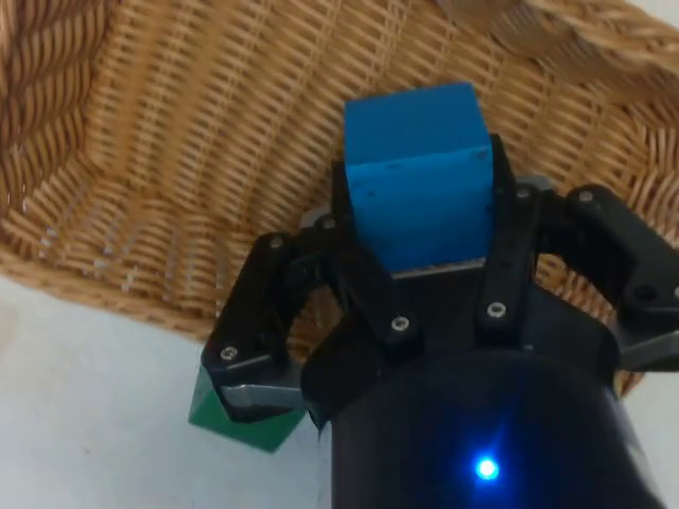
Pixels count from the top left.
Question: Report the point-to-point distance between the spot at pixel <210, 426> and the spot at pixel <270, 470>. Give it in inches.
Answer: Approximately 4.4 inches

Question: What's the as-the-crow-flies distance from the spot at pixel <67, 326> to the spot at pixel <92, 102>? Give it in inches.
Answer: Approximately 5.4 inches

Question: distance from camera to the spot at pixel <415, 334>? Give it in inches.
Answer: Approximately 5.2 inches

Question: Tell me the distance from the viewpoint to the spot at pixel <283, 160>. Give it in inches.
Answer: Approximately 11.4 inches

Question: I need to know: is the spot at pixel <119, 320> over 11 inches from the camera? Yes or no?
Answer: Yes

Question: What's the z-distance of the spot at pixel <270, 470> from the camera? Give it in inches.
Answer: Approximately 16.7 inches

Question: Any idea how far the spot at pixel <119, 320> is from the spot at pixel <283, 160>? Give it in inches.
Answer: Approximately 5.4 inches

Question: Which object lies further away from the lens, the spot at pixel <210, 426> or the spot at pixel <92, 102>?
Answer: The spot at pixel <210, 426>

